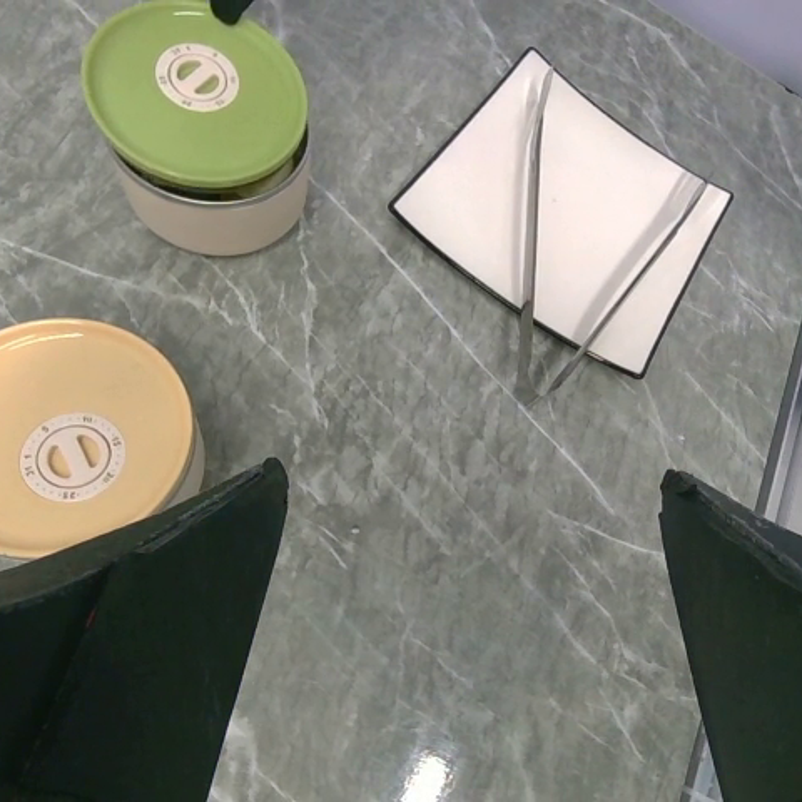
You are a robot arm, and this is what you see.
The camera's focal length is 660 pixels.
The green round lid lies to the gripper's left.
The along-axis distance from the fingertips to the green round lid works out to 29.4 centimeters.
